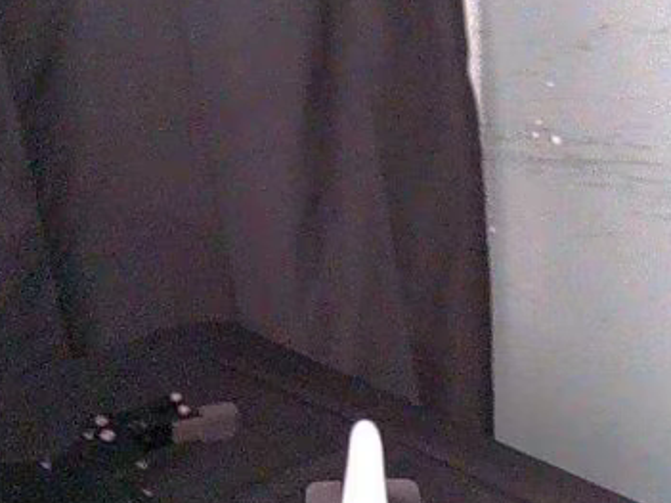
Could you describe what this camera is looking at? The view is a dim, grainy corner with dark fabric draped across most of it and a pale, scuffed surface on the right. A white, rounded-tip object pokes up from the bottom edge. On the dark surface at the lower left lies a black object with small light spots, next to a dull greyish piece.
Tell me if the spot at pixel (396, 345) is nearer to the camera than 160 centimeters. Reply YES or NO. YES
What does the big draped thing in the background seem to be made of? Dark cloth
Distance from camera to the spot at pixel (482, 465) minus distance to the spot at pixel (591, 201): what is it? Something like -26.6 centimeters.
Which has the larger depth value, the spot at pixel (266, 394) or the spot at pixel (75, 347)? The spot at pixel (75, 347), it's more distant.
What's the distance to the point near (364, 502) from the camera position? The camera is 14.3 centimeters from the point near (364, 502).
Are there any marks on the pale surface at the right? Yes, it has some white specks and faint dark streaks.
